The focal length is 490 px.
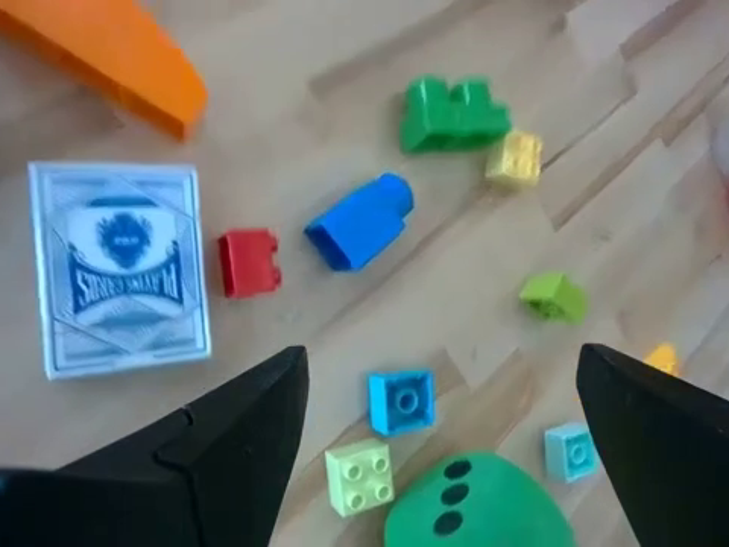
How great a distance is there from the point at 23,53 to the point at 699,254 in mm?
508

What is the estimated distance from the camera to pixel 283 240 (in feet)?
0.908

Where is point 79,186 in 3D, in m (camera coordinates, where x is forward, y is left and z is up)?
(0.223, 0.123, 0.038)

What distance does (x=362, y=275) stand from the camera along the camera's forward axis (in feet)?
0.965

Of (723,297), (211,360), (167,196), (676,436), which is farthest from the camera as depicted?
(723,297)

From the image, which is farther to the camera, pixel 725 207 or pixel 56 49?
pixel 725 207

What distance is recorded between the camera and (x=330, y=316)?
0.935 feet

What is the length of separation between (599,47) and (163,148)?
1.116ft

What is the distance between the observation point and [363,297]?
0.294 meters

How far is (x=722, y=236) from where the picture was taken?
0.445 meters

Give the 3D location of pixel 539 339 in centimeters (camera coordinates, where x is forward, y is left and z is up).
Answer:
(34.8, -12.7, -4.8)

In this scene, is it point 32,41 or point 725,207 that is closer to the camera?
point 32,41

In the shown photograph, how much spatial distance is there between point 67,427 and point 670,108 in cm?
50.0

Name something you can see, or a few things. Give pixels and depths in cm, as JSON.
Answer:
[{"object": "green brick", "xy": [448, 113], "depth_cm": 28.6}, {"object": "card deck", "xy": [119, 265], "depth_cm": 22.7}, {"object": "blue brick", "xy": [362, 222], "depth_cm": 26.1}]

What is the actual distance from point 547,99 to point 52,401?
359mm

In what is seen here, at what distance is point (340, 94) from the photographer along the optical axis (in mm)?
294

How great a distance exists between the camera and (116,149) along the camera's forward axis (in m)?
0.246

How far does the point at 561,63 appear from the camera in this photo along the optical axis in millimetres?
366
